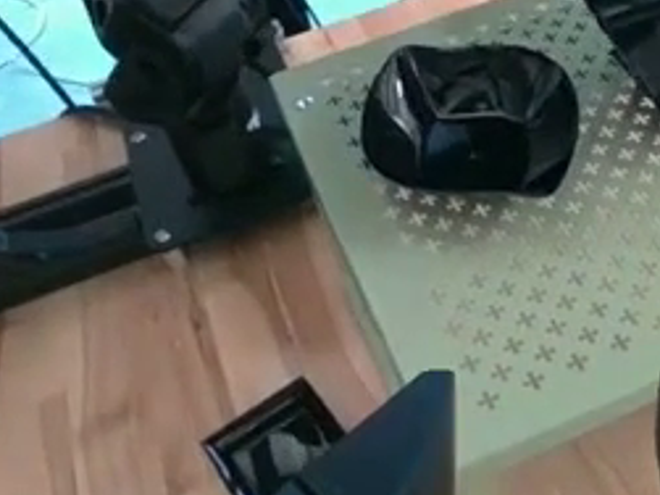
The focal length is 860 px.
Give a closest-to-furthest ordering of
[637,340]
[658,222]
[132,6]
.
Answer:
[637,340]
[658,222]
[132,6]

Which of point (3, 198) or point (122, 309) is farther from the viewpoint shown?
point (3, 198)

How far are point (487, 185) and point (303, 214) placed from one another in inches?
10.34

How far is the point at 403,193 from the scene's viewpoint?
0.34 m

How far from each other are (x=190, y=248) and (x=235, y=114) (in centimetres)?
9.6

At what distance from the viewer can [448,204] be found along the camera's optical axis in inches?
13.03

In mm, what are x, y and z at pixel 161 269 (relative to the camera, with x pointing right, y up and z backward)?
(-103, -14, -570)

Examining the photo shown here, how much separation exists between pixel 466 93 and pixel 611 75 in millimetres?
74

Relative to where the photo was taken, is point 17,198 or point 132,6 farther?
point 17,198

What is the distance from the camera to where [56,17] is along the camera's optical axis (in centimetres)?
261.2

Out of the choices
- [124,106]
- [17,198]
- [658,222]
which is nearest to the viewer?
[658,222]

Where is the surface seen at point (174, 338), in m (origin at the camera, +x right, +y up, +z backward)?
(-0.088, -0.054, -0.529)

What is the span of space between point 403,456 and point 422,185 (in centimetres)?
25.4

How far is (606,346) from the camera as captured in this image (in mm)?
269

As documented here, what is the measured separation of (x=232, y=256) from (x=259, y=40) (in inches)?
5.40

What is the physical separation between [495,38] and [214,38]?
0.543 feet

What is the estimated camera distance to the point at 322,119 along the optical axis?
0.39 metres

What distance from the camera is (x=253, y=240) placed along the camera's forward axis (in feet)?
1.86

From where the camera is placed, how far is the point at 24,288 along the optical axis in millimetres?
574

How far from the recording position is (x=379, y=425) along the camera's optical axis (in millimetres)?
88

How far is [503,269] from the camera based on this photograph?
0.991ft

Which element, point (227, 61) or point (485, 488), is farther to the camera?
point (227, 61)

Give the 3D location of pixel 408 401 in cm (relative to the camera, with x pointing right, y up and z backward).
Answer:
(0.9, -1.7, -9.4)
